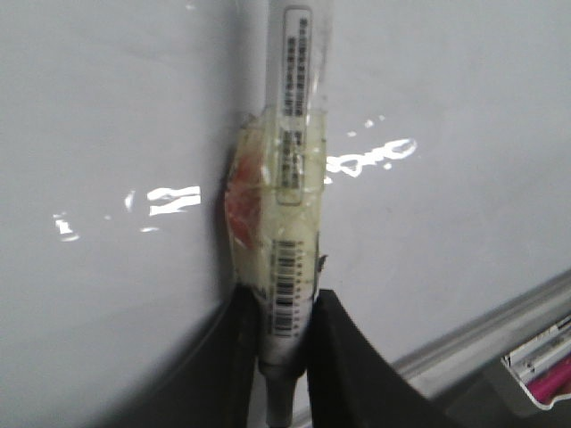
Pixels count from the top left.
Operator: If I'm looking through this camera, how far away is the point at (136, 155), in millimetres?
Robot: approx. 103 millimetres
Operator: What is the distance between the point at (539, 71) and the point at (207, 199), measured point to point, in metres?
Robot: approx. 0.157 metres
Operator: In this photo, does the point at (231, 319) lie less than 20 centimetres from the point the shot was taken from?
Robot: yes
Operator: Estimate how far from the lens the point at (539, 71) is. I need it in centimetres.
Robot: approx. 18.7 centimetres
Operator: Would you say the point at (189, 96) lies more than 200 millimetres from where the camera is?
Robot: no
